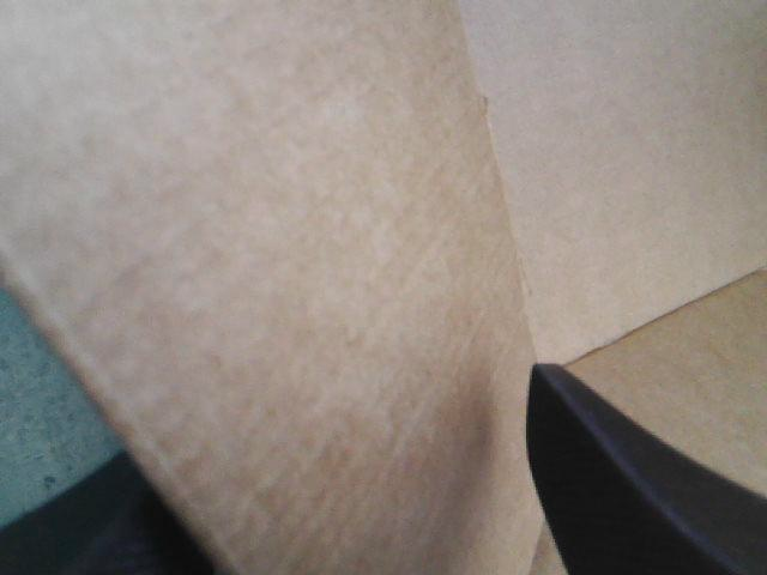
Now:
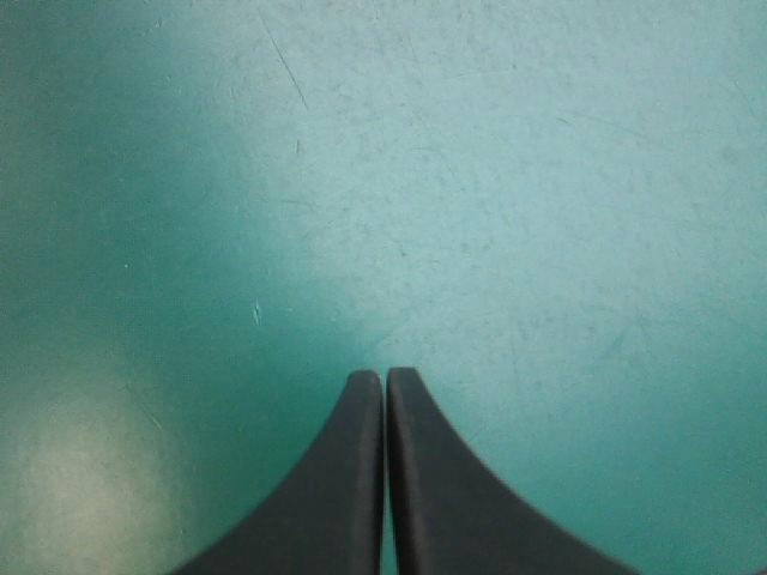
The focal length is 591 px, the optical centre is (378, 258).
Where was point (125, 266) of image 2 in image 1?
out of view
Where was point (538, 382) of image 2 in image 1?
out of view
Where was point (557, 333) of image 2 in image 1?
out of view
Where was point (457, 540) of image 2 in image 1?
on the gripper
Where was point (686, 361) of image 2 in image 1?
out of view
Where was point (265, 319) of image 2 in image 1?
out of view
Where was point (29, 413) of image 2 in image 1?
out of view
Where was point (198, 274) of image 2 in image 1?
out of view
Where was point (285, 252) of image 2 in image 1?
out of view
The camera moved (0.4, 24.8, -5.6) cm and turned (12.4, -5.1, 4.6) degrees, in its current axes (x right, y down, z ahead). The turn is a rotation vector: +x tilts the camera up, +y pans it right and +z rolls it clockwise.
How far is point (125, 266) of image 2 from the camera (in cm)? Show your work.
Same point in image 1: out of view, so can't triangulate
Depth ≈ 22.9 cm
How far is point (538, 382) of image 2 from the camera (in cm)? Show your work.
Same point in image 1: out of view, so can't triangulate
Depth ≈ 23.2 cm
